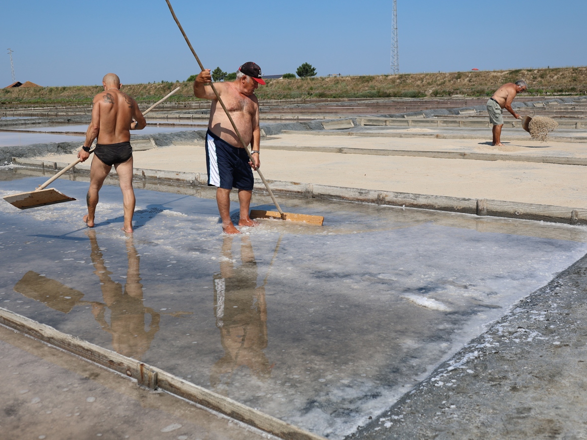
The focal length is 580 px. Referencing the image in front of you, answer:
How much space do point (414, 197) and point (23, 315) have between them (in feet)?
13.8

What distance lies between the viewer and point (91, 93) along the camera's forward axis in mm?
71879

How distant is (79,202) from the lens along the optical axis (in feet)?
23.2

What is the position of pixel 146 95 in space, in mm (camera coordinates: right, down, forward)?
(-17016, -14370, 67477)

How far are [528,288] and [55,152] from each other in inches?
420

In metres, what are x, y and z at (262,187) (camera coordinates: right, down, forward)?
(-0.41, -0.42, 7.70)

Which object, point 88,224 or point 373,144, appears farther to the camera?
point 373,144

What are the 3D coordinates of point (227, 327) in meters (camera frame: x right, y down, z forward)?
(-0.37, 0.60, 3.24)

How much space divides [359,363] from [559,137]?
11.7 metres

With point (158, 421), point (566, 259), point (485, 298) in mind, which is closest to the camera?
point (158, 421)

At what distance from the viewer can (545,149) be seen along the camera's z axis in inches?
429

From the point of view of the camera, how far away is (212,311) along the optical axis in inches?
138

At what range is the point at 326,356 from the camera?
2854mm

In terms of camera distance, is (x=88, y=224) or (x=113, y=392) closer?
(x=113, y=392)

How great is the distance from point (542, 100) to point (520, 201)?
79.7ft

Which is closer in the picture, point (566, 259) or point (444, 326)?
point (444, 326)

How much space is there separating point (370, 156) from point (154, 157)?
4.27 m

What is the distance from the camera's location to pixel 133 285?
4023 mm

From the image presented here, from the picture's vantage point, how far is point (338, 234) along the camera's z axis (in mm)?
5363

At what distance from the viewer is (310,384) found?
101 inches

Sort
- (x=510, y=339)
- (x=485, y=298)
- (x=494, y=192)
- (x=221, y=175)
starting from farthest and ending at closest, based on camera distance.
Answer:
(x=494, y=192) → (x=221, y=175) → (x=485, y=298) → (x=510, y=339)

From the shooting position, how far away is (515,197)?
21.5 feet

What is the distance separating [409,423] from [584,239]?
3417 millimetres
